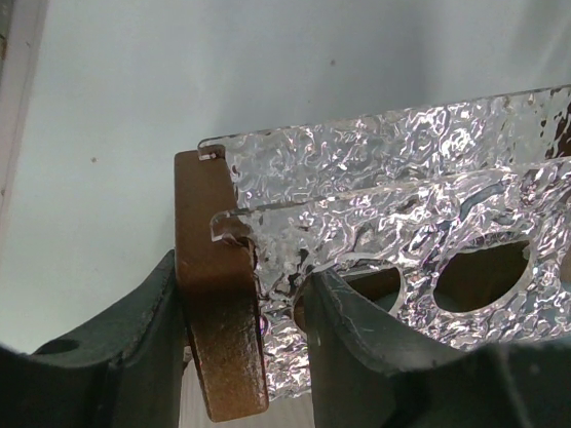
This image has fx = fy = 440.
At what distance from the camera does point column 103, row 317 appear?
89 mm
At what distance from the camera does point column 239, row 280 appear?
108 mm
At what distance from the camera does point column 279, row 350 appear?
132 mm
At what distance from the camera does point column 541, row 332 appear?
164 mm
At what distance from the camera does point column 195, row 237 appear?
116 mm
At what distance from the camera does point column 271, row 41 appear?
228 mm
